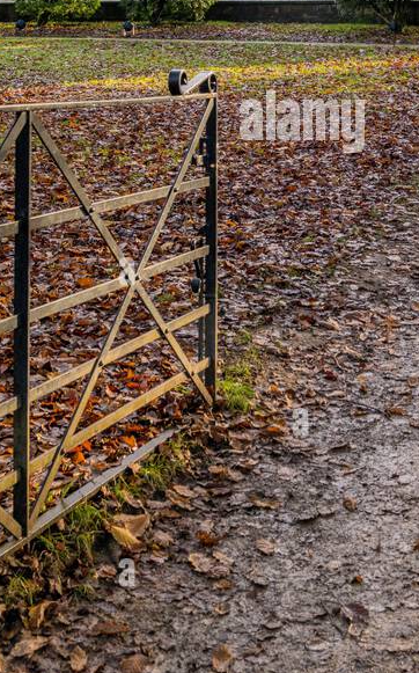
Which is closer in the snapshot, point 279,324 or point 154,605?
point 154,605

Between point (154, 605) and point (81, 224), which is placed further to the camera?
point (81, 224)

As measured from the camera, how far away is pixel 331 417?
545cm

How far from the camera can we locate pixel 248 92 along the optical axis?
15156mm

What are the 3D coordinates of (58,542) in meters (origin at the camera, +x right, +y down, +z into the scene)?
(-0.57, 0.77, 4.24)

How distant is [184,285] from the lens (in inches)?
291

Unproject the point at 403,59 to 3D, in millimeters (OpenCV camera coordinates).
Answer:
(3725, -5311, 19513)

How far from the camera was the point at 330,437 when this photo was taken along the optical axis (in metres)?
5.24

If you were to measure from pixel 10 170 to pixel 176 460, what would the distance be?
5.81 meters

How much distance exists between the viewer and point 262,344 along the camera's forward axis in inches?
251

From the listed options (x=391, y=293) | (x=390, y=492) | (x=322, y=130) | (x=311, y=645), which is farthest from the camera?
(x=322, y=130)

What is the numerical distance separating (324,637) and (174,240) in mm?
4700

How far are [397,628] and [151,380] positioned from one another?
231 cm

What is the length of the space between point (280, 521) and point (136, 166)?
21.5 ft

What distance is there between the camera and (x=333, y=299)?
718cm

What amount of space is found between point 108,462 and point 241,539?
32.9 inches

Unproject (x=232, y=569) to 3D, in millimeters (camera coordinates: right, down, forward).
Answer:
(93, 862, 4140)

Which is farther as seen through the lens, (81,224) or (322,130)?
(322,130)

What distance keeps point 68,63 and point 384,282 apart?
12.8 meters

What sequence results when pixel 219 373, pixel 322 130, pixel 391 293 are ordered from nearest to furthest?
pixel 219 373 < pixel 391 293 < pixel 322 130

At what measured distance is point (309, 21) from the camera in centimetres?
2907

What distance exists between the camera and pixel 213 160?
514cm

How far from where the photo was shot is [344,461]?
16.3ft
